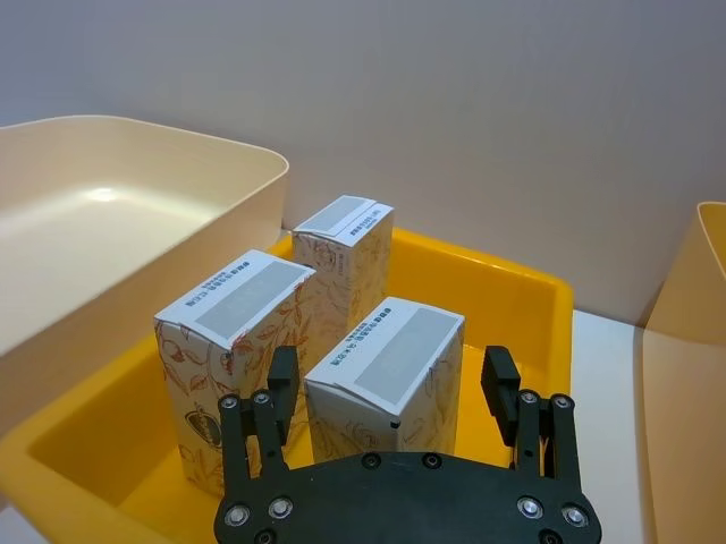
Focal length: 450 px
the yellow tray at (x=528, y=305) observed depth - 290 mm
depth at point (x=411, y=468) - 119 mm
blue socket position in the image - Not in this picture
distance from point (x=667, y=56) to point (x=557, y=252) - 157 mm
